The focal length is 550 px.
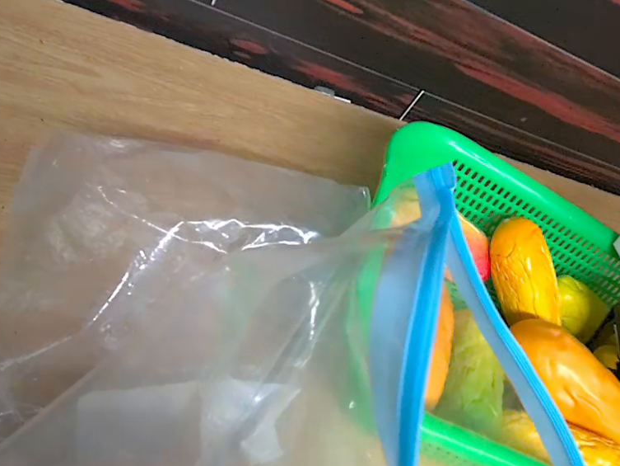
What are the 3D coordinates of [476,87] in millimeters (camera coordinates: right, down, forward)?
(184, -148, 580)

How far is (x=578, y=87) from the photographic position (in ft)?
1.906

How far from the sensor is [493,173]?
468 millimetres

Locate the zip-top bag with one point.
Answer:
(150, 336)

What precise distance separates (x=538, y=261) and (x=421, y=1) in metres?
0.245

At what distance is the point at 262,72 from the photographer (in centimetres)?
55.9

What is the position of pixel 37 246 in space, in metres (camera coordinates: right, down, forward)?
(-0.165, 0.008, 0.381)

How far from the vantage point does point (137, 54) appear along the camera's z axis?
50.4 cm

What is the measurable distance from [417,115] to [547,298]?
25.5 centimetres

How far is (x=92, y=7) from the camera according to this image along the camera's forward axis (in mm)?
503

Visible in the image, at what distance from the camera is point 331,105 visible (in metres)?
0.576

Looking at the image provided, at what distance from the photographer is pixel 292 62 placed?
1.812 ft

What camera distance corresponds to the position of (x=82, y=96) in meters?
0.456

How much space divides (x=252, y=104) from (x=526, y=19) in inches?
10.78
